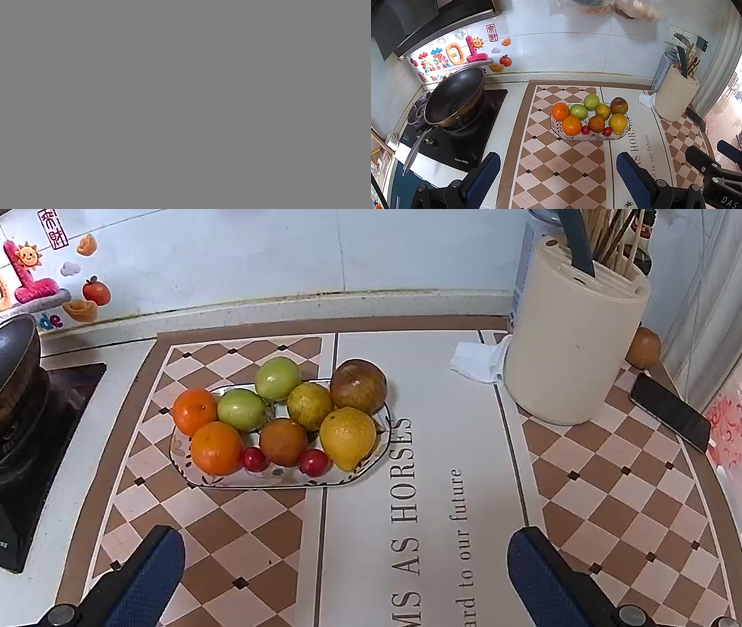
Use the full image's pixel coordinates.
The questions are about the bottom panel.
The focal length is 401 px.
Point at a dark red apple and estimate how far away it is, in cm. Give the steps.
Location: (359, 385)
Edges: (331, 379), (387, 392)
Apparent size = sqrt((387 - 331)^2 + (392 - 379)^2) = 57 px
Physical size: about 6.6 cm
Depth = focal length * physical size / apparent size = 401 * 6.6 / 57 = 46.4 cm
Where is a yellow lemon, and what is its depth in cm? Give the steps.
Location: (348, 437)
Edges: (327, 415), (368, 456)
Apparent size = sqrt((368 - 327)^2 + (456 - 415)^2) = 58 px
Physical size: about 6.0 cm
Depth = focal length * physical size / apparent size = 401 * 6.0 / 58 = 41.5 cm
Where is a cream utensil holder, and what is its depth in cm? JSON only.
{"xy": [574, 351], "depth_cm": 38.7}
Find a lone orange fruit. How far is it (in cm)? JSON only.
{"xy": [644, 346], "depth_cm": 49.2}
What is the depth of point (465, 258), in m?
0.551
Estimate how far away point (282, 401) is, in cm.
52.0
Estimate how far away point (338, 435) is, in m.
0.421
